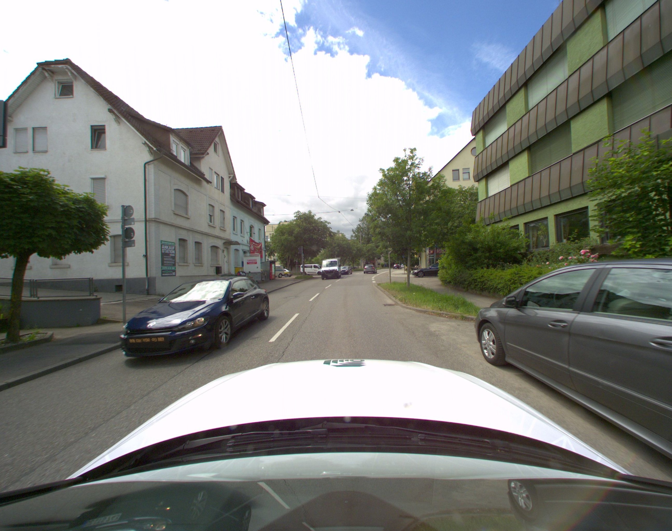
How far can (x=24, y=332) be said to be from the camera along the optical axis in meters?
6.01

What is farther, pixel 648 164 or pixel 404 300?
pixel 404 300

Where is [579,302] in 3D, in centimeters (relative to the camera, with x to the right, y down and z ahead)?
(228, 37, 239)

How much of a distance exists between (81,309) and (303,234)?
1052 inches

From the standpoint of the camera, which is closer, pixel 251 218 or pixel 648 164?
pixel 648 164

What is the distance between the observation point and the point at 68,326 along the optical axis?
7.46 meters

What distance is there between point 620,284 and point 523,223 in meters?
11.5

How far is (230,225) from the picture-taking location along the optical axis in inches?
892

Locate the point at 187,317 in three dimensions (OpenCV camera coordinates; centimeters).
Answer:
(-293, 100, 480)

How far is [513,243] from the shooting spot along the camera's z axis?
1040 centimetres

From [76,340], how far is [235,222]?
1974cm

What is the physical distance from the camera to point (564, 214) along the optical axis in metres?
9.86

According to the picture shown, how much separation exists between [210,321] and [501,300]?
5.04 m

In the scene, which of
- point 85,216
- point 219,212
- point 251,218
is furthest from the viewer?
point 251,218

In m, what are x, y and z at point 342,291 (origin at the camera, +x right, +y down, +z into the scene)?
(0.08, 1.58, 14.85)

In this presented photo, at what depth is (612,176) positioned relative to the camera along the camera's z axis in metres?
4.96

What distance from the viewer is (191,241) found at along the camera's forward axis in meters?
16.8

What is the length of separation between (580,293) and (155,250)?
1653cm

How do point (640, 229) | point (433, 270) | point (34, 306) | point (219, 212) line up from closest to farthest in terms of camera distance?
point (640, 229), point (34, 306), point (219, 212), point (433, 270)

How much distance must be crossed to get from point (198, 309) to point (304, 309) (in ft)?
14.2

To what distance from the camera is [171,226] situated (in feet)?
48.8

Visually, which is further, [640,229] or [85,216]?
[85,216]

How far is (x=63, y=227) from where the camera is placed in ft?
19.4
